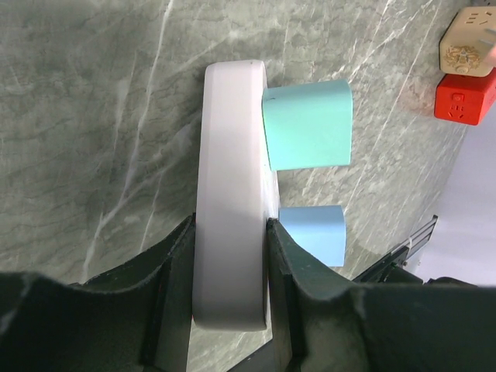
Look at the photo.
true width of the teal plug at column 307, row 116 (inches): 1.6
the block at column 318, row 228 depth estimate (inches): 7.7
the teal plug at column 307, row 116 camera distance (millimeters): 143
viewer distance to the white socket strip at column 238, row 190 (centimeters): 13.3
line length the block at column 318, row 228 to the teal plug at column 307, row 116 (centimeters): 8.1
